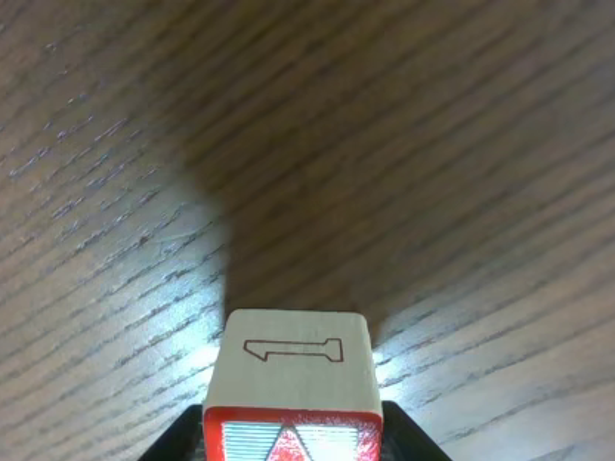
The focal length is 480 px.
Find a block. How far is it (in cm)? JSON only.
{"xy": [291, 404], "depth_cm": 7.8}
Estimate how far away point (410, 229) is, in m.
0.09
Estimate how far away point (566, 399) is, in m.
0.11
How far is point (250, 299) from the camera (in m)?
0.10
